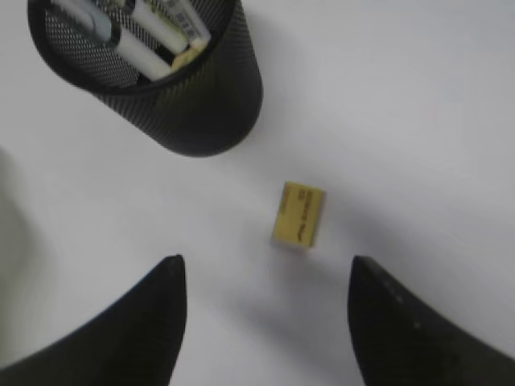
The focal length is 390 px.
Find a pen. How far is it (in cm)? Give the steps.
Position in the image: (88, 19)
Opposite edges: (104, 45), (120, 25)
Span in pixels = √((120 - 104)² + (45 - 25)²) = 26 px
Actual span ≈ 1.1 cm
Distance = focal length × actual span / span in pixels = 390 × 1.1 / 26 = 16.5 cm
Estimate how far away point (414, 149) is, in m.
0.222
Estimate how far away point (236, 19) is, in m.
0.148
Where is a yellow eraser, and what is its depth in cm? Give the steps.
Position in the image: (295, 227)
Opposite edges: (292, 244), (306, 186)
Span in pixels = √((306 - 292)² + (244 - 186)²) = 60 px
Actual span ≈ 3.2 cm
Distance = focal length × actual span / span in pixels = 390 × 3.2 / 60 = 20.8 cm
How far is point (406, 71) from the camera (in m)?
0.230
